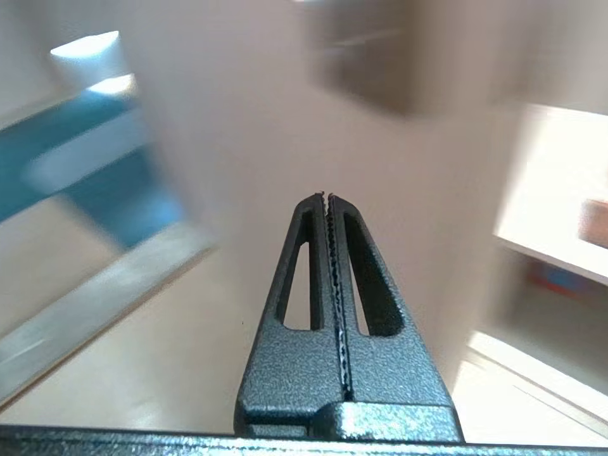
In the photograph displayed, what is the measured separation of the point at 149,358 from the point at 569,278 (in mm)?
1092

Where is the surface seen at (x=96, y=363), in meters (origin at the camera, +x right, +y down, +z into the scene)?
(-0.591, 0.385, 1.124)

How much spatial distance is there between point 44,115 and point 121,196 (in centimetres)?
134.0

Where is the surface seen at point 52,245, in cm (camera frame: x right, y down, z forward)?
(-98.6, 6.8, 153.9)

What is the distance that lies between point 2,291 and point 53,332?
35.7cm

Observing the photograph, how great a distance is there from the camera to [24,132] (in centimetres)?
239.3

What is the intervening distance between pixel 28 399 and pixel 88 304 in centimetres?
31.0

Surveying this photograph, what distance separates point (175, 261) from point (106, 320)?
280 millimetres

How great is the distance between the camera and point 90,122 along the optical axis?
2.335m

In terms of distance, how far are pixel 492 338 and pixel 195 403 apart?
73.3cm

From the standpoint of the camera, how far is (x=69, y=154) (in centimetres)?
208.0

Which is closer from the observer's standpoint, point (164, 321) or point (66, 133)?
point (164, 321)

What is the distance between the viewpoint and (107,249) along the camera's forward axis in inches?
57.71

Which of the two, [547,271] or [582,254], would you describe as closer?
[582,254]

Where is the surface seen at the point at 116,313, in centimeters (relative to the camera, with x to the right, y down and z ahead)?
(-58.0, 26.3, 123.0)

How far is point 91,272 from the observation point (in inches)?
54.56

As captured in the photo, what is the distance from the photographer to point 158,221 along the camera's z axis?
60.66 inches

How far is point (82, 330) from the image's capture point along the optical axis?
1.198m

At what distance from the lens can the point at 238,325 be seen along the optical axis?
115.2 cm

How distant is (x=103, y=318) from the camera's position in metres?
1.220

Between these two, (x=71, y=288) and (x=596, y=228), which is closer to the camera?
(x=596, y=228)

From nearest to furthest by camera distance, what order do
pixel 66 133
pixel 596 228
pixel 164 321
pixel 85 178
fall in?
pixel 596 228 < pixel 164 321 < pixel 85 178 < pixel 66 133

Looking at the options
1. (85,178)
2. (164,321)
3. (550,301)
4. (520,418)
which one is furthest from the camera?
(85,178)
